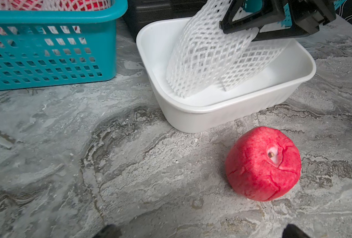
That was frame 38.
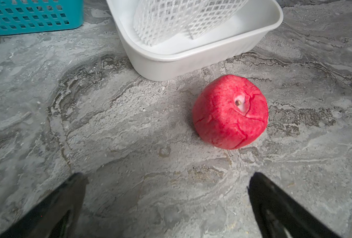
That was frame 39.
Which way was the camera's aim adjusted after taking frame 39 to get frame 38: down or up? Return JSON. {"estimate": "up"}
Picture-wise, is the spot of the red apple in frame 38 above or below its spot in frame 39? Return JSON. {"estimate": "below"}
